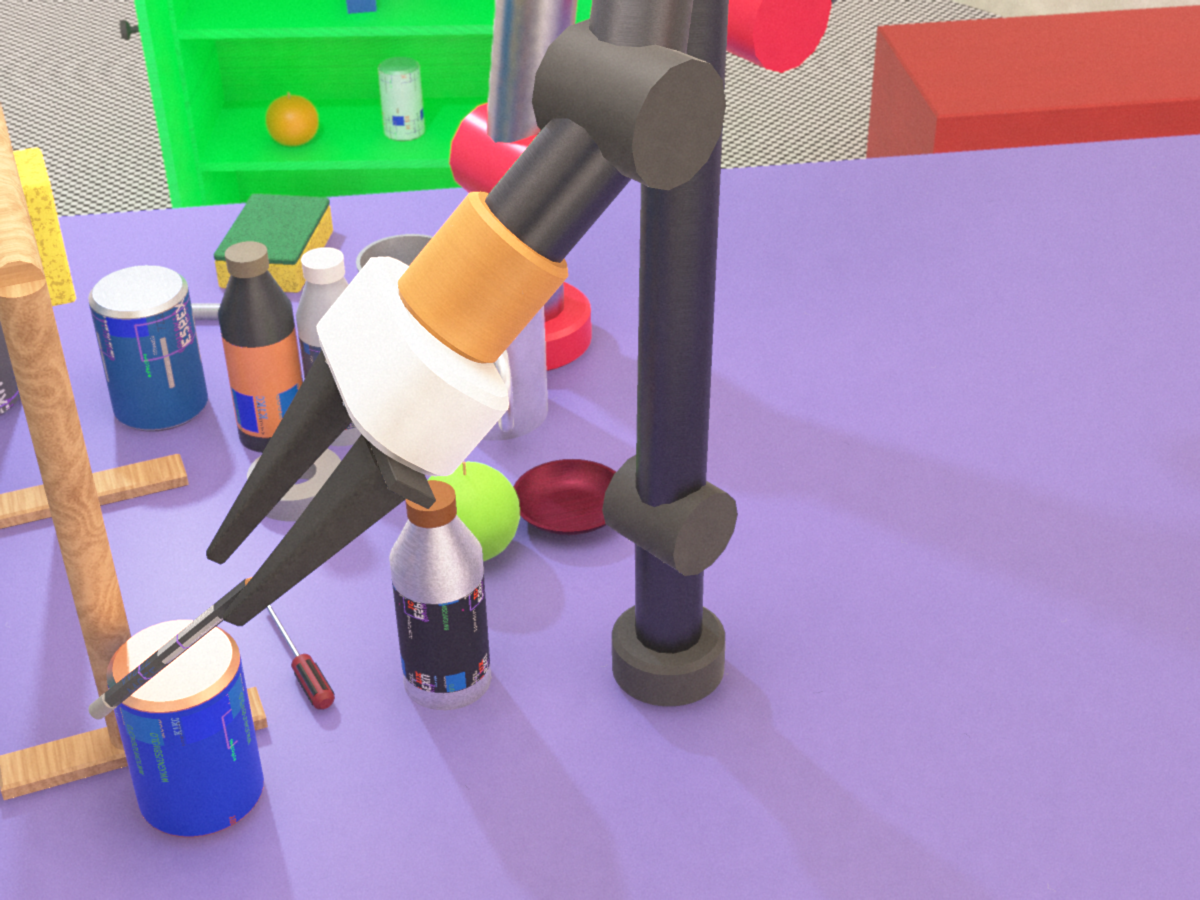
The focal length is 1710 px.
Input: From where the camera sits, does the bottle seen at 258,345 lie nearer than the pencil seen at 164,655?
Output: no
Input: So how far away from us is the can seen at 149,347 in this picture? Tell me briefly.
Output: Approximately 1.28 m.
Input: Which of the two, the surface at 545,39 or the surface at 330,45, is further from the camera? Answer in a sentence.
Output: The surface at 330,45 is deeper.
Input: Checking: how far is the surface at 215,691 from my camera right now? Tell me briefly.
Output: About 0.94 m.
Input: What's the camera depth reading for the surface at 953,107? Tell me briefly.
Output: 2.76 m or so.
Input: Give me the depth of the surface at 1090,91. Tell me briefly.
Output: Roughly 2.80 m from the viewpoint.
